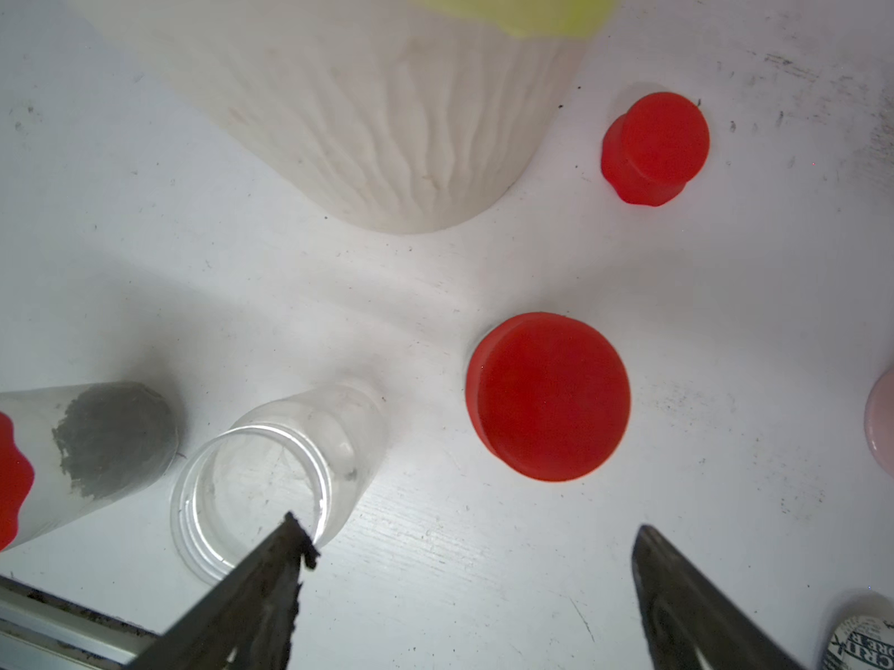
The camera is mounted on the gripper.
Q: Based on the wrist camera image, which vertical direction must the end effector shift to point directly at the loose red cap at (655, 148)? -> Up.
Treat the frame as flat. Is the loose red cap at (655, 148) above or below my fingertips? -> Above.
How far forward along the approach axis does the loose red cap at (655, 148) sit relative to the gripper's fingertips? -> Around 229 mm.
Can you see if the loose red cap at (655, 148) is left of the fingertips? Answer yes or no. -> No.
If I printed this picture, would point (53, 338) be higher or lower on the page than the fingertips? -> Higher.
